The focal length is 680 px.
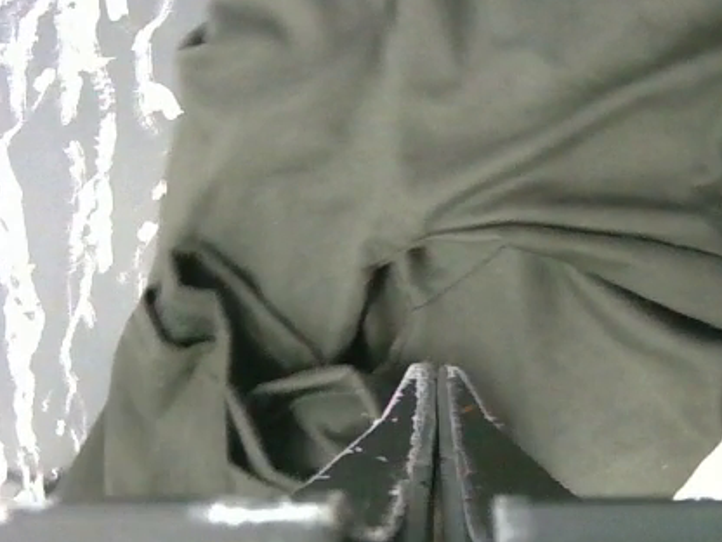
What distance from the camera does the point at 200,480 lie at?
273 millimetres

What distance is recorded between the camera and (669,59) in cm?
17.7

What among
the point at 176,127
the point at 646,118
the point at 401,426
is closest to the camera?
the point at 401,426

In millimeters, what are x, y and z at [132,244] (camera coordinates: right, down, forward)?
(-102, -12, 322)

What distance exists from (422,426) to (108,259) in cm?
26.2

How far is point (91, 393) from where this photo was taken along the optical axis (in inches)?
14.01

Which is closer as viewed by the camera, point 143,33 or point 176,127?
point 176,127

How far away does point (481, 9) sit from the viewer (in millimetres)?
202

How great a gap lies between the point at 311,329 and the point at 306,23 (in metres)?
0.11

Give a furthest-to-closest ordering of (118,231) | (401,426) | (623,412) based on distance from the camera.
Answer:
(118,231), (623,412), (401,426)

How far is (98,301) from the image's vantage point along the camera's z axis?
0.34m

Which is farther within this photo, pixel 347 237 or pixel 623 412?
pixel 347 237

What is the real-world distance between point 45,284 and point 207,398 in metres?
0.14

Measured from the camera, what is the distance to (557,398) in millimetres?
217

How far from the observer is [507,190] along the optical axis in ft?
0.64

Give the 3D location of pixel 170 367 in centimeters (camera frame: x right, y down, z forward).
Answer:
(-7.5, 3.9, 28.0)

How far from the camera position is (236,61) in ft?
0.81

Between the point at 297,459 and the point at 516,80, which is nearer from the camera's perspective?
the point at 516,80

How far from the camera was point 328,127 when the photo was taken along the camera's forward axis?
234mm

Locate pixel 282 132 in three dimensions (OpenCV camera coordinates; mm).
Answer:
(-27, -47, 241)

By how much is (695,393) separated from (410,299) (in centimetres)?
9.9

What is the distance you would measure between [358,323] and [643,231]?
105 millimetres

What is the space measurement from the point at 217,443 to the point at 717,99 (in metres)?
0.21
